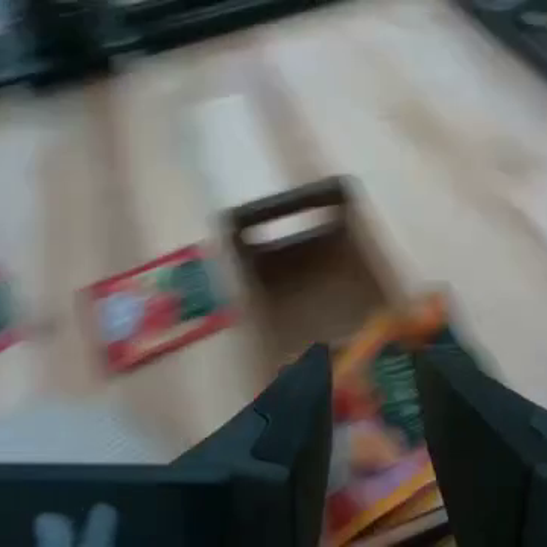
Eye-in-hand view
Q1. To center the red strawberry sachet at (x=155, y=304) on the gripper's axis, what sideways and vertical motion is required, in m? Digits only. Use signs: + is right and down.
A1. -0.112, 0.060

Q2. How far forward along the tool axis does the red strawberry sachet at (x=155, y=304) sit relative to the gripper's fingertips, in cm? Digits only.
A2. 16.7

